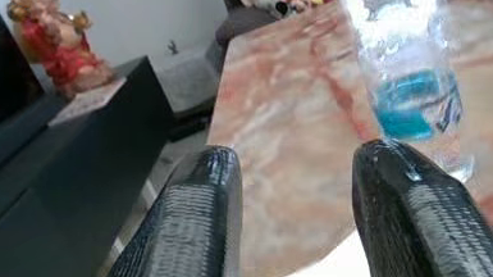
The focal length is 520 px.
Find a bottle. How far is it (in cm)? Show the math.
Position in the image: (410, 77)
Edge pixels: (366, 84), (451, 68)
Span in the image = sqrt((451 - 366)^2 + (84 - 68)^2) = 86 px
Real span: about 4.8 cm
Depth = focal length * real span / span in the image = 520 * 4.8 / 86 = 29.0 cm
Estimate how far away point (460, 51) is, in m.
0.503
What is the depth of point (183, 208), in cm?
6.8
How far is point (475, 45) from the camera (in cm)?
50.1
